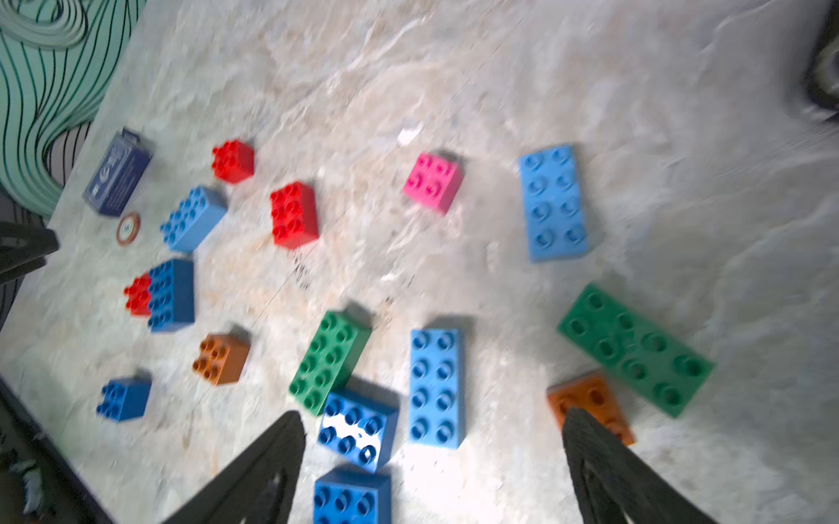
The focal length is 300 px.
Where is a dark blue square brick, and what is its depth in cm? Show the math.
Location: (355, 426)
Edge pixels: (322, 415), (391, 444)
Size in pixels = sqrt((391 - 322)^2 + (444 - 415)^2) = 75 px
Actual size: about 5.1 cm
Depth = focal length * actual size / size in pixels = 300 * 5.1 / 75 = 20.4 cm
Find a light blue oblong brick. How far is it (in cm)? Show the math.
Location: (436, 388)
Edge pixels: (409, 389), (464, 389)
Size in pixels = 464 - 409 = 55 px
Actual size: about 3.4 cm
Depth = focal length * actual size / size in pixels = 300 * 3.4 / 55 = 18.5 cm
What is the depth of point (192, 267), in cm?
29.8
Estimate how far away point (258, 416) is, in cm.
24.0
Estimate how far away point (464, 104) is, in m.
0.24
